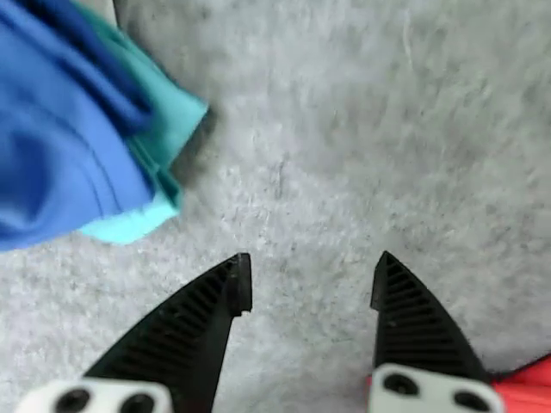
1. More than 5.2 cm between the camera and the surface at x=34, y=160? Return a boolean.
true
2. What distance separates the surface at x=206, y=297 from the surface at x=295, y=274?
8.2 cm
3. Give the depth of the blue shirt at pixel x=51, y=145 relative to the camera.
12.2 cm
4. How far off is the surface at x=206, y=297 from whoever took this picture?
11.0 cm
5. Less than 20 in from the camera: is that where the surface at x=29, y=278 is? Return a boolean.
true
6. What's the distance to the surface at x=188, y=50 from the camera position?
13.7 cm
